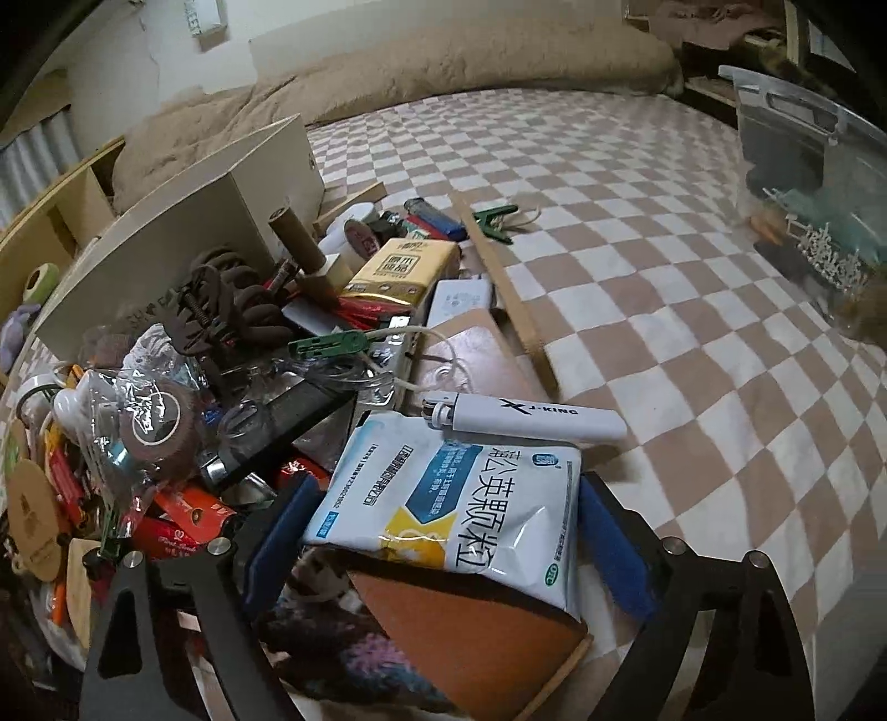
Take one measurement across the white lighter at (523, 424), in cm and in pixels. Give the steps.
Actual span: about 1.2 cm
Endpoints: (522, 438), (526, 401)
Span in the image = sqrt((526 - 522)^2 + (438 - 401)^2) = 37 px
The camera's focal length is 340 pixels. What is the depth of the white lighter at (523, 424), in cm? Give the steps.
Distance from the camera = focal length * actual span / span in the image = 340 * 1.2 / 37 = 11.0 cm
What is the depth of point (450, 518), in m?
0.087
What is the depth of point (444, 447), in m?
0.110
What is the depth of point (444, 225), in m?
0.261
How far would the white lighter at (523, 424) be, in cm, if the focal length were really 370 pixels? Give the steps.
Distance from the camera = focal length * actual span / span in the image = 370 * 1.2 / 37 = 12.0 cm
